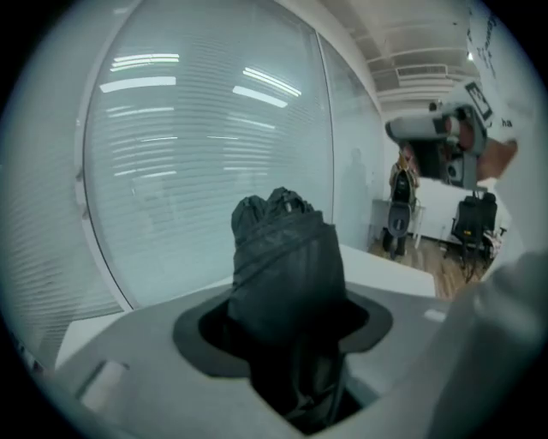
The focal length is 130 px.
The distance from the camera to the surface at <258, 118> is 49.6 cm.
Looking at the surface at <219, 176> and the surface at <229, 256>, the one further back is the surface at <229, 256>.
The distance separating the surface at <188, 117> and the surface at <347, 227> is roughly 147.0 cm.
